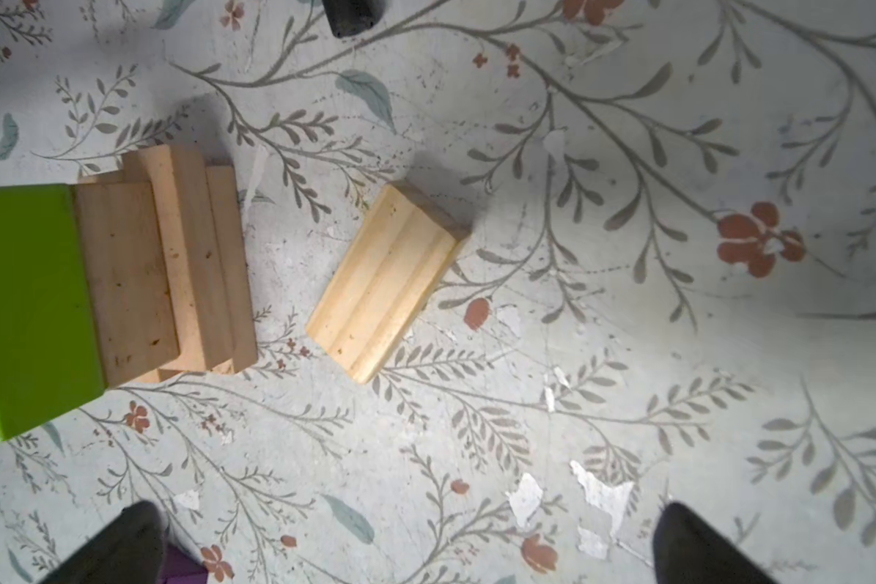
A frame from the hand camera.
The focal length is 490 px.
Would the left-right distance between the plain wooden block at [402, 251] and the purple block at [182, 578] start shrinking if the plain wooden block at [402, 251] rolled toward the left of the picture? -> Yes
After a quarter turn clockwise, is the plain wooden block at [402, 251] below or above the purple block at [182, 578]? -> Below
